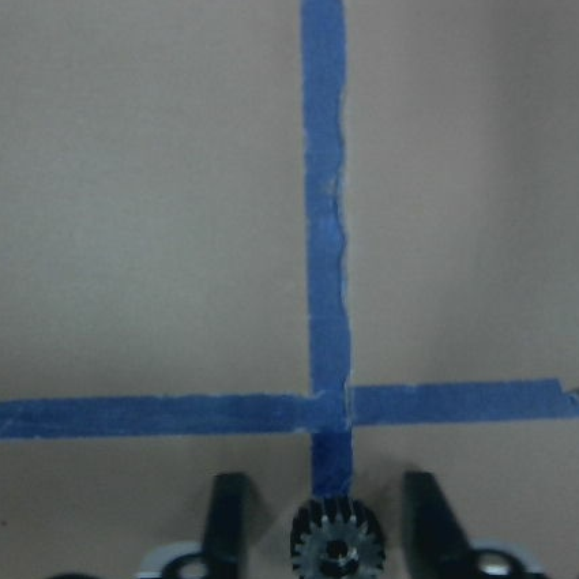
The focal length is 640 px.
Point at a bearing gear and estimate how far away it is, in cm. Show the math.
Location: (335, 540)
Endpoints: (290, 552), (381, 544)
Size in pixels = sqrt((381 - 290)^2 + (552 - 544)^2) = 91 px
Physical size ≈ 2.2 cm
Depth = focal length * physical size / size in pixels = 640 * 2.2 / 91 = 15.5 cm
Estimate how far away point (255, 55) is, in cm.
13.9
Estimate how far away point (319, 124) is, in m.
0.143
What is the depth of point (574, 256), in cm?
14.8
